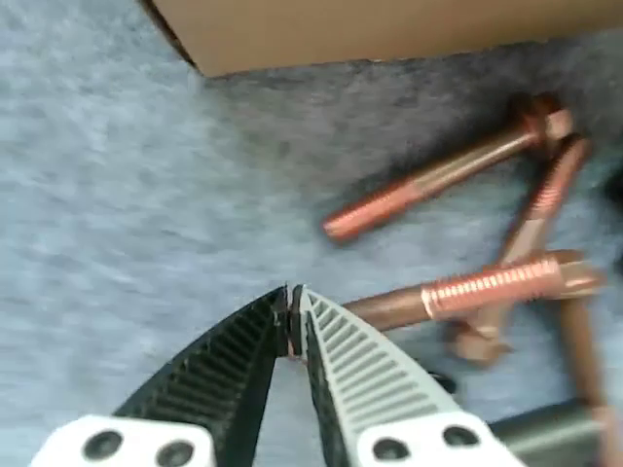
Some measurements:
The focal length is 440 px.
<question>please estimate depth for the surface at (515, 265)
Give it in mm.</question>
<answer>126</answer>
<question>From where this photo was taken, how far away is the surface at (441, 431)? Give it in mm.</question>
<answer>73</answer>
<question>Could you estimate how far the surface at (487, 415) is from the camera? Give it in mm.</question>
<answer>136</answer>
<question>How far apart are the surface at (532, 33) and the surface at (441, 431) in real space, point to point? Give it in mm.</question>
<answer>105</answer>
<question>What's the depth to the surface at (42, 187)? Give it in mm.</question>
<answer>126</answer>
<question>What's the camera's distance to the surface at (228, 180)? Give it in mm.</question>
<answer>126</answer>
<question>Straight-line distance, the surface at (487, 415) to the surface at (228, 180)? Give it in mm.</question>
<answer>106</answer>
